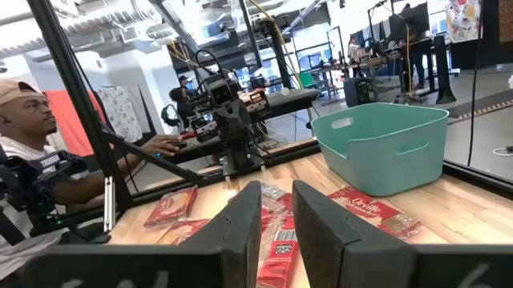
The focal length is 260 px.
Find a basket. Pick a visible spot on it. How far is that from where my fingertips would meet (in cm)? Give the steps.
Where the fingertips would meet: at (279, 189), depth ≈ 10.9 cm
Basket: at (381, 138), depth ≈ 41.2 cm
Forward = object depth − fingertip depth = 41.2 − 10.9 = 30.3 cm
Right of the fingertips ≈ 19.2 cm
Down from the fingertips ≈ -2.9 cm
Total distance = √(forward² + right² + down²) = √(30.3² + 19.2² + (-2.9)²) = 36.0 cm
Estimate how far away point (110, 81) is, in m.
4.823
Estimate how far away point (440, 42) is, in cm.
357.7
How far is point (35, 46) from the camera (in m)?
3.696
